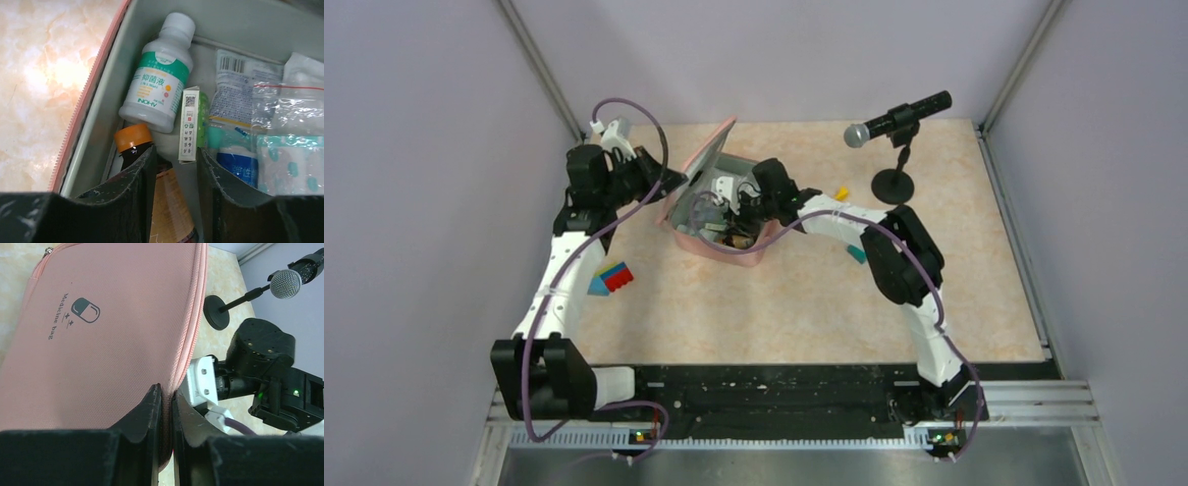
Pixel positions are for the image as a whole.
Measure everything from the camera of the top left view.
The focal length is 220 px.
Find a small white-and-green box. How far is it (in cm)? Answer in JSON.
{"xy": [188, 124], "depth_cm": 17.4}
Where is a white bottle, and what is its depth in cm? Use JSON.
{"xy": [157, 75], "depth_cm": 16.5}
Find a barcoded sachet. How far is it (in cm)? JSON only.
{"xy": [230, 86], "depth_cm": 20.3}
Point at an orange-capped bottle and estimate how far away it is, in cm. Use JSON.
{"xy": [133, 137], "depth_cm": 15.9}
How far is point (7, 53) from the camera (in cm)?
20.5
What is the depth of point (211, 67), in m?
0.224
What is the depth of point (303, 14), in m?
0.172
